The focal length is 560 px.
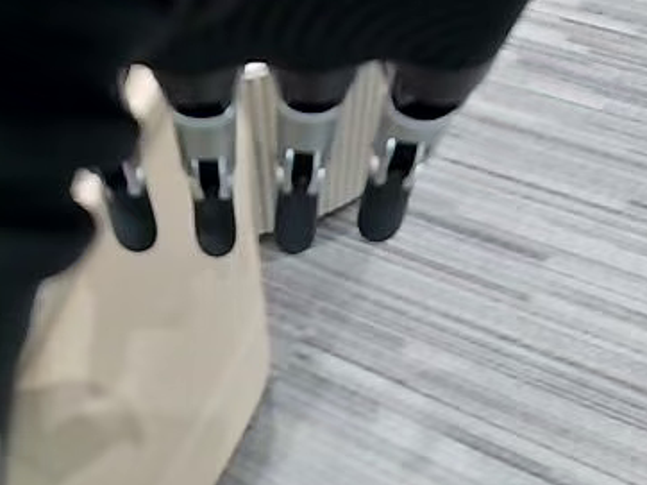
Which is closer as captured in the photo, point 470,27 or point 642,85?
point 470,27

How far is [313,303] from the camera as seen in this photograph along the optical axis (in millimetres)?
738

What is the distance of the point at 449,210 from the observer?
2.755 feet

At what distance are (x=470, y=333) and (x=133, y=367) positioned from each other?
19.56 inches

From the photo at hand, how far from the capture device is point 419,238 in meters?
0.806

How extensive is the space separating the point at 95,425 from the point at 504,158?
2.473 feet

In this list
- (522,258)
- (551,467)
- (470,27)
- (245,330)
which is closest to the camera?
(470,27)

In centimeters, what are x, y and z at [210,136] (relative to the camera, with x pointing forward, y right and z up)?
(15.1, -3.0, 2.7)

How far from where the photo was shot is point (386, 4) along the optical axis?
0.261 ft

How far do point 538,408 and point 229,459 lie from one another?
0.355 m

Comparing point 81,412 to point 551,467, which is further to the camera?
point 551,467

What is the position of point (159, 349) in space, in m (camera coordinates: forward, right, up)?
(0.338, -0.102, -0.066)

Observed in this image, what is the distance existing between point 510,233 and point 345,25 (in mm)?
771

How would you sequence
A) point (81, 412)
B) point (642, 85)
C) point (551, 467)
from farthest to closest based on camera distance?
1. point (642, 85)
2. point (551, 467)
3. point (81, 412)

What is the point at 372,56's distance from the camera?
89mm

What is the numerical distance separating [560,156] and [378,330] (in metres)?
0.401

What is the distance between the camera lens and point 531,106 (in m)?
0.968

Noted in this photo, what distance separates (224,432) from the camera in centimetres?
53.3

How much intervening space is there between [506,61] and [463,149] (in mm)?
215

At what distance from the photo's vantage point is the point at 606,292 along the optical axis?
75.1cm

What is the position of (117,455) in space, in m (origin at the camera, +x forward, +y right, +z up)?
(0.326, -0.129, -0.132)

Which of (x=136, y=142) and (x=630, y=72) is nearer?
(x=136, y=142)

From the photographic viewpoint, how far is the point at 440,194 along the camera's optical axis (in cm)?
85.8
